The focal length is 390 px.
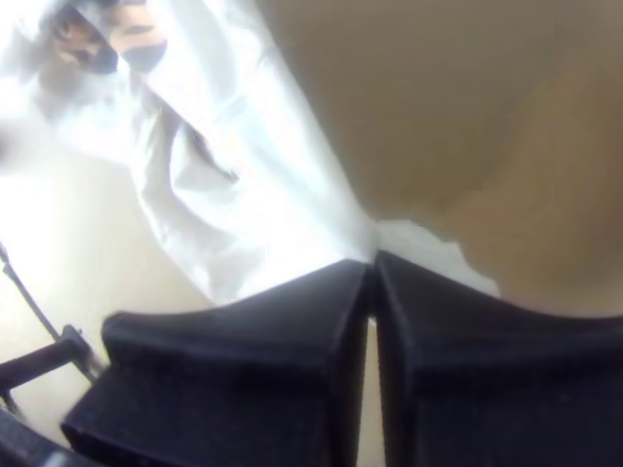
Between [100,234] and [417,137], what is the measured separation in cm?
32.0

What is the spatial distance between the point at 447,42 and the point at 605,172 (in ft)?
0.53

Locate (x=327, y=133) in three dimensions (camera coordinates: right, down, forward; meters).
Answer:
(0.011, -0.075, 0.284)

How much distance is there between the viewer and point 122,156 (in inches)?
13.06

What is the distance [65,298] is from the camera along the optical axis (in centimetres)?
39.2

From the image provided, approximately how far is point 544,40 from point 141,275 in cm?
40.8

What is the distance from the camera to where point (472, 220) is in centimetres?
26.2

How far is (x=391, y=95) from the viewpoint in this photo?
0.874 feet

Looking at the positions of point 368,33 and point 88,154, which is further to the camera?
point 88,154

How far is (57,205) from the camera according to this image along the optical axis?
1.236ft

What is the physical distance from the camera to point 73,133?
35.8 centimetres

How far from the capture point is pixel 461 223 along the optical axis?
26.5cm

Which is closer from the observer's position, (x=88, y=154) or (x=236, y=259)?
(x=236, y=259)

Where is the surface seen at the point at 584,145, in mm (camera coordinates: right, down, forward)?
(203, -59, 231)

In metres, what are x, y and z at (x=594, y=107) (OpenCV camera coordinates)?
(0.214, -0.089, 0.224)

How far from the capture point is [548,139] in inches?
9.39

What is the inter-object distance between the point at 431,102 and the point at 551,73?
0.10 metres

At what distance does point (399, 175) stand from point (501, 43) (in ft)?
0.43

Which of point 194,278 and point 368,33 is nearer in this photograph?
point 368,33

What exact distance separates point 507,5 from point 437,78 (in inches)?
3.46

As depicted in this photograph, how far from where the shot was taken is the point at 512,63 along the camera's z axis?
238mm
